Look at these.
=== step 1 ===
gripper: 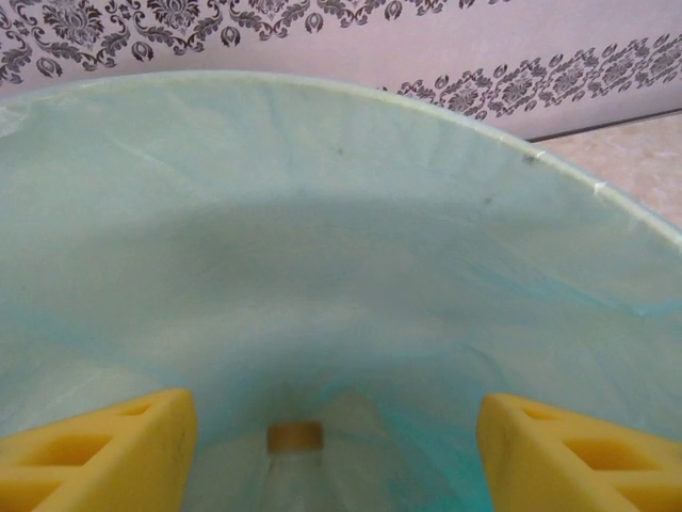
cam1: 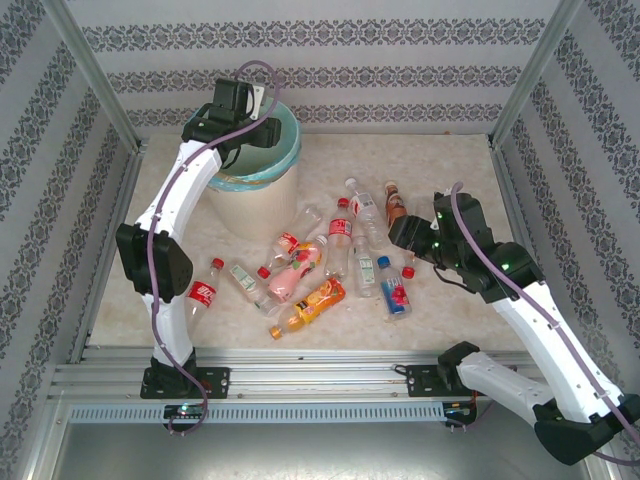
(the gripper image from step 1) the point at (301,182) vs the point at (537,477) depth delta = 2.2 in
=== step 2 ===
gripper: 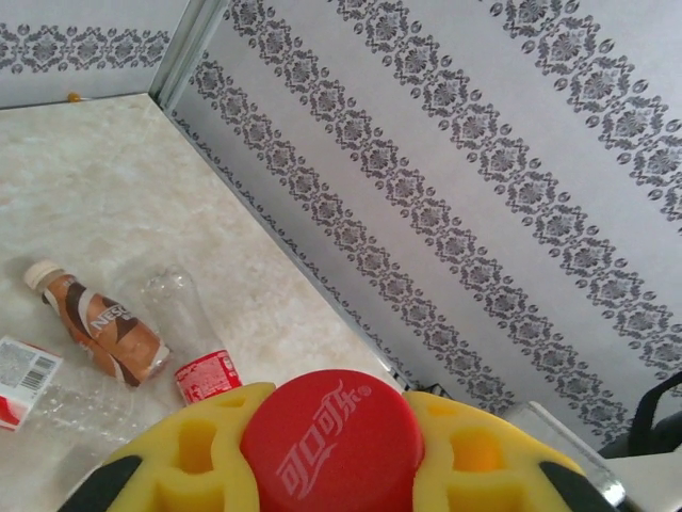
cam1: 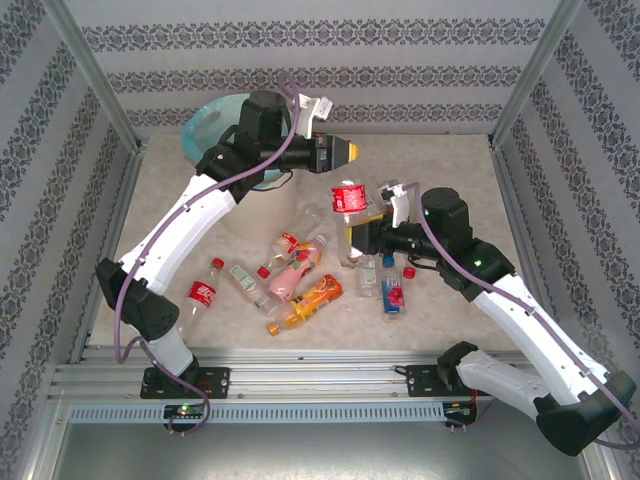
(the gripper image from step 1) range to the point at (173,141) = 4.4 in
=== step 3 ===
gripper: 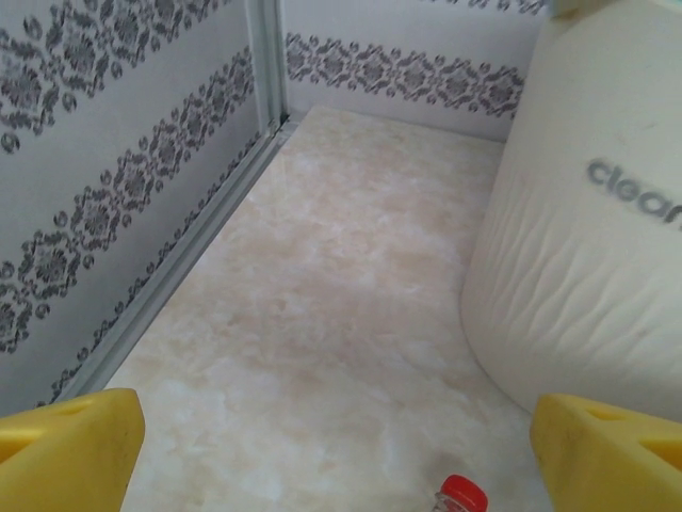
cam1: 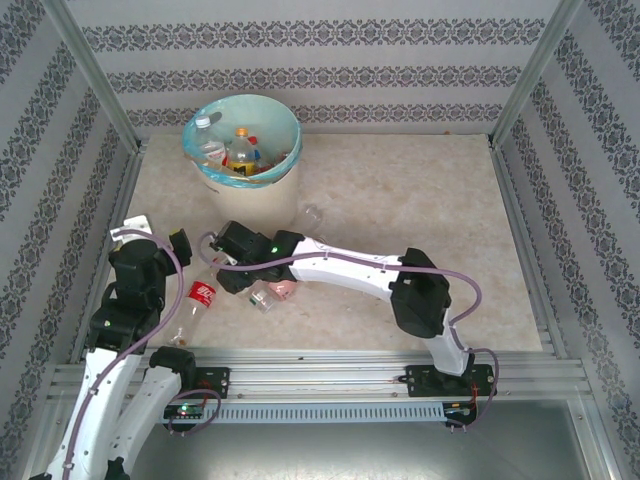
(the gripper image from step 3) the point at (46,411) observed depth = 3.1 in
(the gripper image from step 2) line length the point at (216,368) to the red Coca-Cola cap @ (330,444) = 16.1 in
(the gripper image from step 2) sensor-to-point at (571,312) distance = 24.1 in
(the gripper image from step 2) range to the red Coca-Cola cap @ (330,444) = 2.6 in
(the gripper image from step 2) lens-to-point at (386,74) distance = 23.0 in
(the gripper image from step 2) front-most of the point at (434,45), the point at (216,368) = the point at (216,368)
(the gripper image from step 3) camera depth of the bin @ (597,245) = 8.5 in
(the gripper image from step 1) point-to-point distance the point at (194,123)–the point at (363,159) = 1.8 in
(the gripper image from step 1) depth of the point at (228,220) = 5.4 in
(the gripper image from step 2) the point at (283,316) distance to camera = 24.7 in
